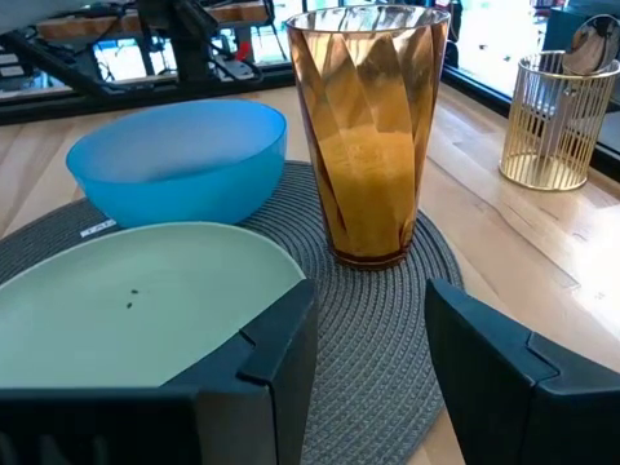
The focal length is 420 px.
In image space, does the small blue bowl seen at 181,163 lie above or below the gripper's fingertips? Above
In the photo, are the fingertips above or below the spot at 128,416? Above
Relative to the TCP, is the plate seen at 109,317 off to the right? No
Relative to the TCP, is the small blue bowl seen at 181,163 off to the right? No
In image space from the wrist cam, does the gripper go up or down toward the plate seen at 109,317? Down
